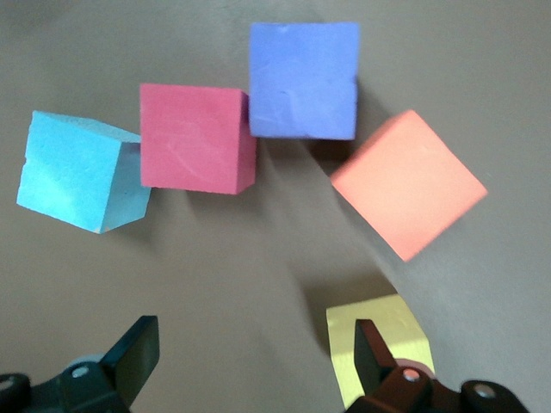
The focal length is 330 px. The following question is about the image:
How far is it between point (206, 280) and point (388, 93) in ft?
0.649

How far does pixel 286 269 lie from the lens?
0.861ft

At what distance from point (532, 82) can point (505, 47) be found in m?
0.029

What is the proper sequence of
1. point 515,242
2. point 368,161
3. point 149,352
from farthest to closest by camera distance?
1. point 515,242
2. point 368,161
3. point 149,352

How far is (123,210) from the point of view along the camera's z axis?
22.9cm

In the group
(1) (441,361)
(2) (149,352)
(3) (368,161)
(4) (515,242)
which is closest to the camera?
(2) (149,352)

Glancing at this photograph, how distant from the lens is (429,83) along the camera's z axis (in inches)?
8.98

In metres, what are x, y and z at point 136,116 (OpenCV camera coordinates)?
(-0.108, -0.071, 0.253)

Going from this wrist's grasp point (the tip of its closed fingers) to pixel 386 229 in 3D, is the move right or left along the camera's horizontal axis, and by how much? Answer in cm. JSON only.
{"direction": "right", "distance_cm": 7.2}

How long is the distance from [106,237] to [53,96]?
11.7 cm

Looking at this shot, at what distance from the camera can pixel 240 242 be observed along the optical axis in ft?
0.860

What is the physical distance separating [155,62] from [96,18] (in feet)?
0.175

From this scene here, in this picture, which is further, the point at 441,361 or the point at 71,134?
the point at 441,361

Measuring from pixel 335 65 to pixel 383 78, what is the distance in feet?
0.227

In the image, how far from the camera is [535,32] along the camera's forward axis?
0.216 metres

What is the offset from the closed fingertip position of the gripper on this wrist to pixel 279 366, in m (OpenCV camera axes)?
(0.011, 0.069, 0.114)

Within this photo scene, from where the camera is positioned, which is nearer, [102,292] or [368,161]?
[368,161]

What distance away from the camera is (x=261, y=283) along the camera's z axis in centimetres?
26.7

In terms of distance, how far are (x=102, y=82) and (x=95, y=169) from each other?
9.0 cm

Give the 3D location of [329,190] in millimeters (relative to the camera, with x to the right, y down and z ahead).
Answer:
(38, -15, 248)

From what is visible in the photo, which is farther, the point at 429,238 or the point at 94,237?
the point at 94,237

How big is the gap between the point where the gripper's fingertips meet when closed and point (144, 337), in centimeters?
5.4

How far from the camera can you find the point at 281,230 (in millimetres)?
257

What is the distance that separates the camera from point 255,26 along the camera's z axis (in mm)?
178

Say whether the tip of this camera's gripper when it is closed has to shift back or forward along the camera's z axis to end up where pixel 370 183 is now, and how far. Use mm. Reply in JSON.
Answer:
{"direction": "forward", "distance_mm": 22}

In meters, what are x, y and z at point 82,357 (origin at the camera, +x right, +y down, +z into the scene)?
(-0.176, 0.132, 0.297)

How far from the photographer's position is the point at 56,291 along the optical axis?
287mm
